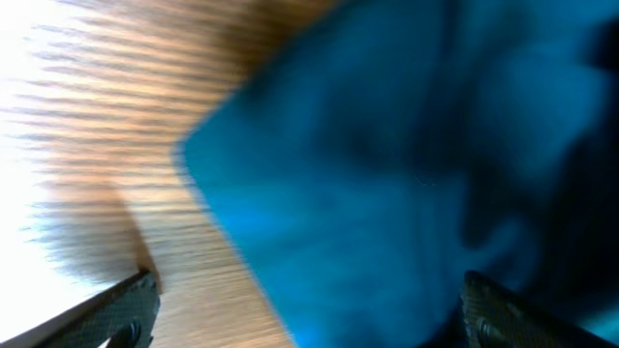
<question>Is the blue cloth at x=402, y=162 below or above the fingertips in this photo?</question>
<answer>Above.</answer>
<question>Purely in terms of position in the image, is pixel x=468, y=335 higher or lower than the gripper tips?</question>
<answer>Lower.</answer>
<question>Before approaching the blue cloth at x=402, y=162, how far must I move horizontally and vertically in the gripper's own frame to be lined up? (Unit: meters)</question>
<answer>Right by 0.031 meters, then up by 0.030 meters.</answer>
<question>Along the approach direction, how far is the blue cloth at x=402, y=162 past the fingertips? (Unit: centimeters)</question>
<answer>2.4 centimeters.</answer>
